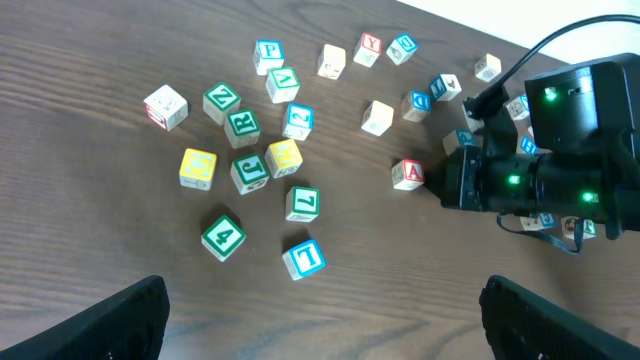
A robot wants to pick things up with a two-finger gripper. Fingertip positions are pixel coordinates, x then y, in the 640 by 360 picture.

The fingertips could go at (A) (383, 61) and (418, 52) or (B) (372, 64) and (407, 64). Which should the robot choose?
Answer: A

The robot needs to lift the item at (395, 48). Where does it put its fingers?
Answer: [[381, 54], [416, 57]]

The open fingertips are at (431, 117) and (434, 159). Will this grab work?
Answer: No

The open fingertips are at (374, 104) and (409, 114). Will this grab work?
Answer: No

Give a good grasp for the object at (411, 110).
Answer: [[406, 90], [409, 130]]

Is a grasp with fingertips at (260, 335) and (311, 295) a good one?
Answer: No

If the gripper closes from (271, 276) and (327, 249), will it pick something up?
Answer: Yes

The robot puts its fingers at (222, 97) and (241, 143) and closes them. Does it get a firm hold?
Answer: No

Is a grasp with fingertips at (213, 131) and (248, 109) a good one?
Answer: Yes

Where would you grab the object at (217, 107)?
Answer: [[209, 133], [253, 108]]

